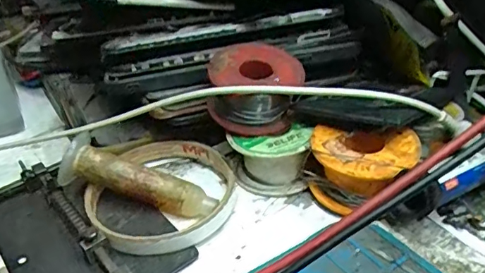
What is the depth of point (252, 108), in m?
0.259
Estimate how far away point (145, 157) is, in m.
0.261
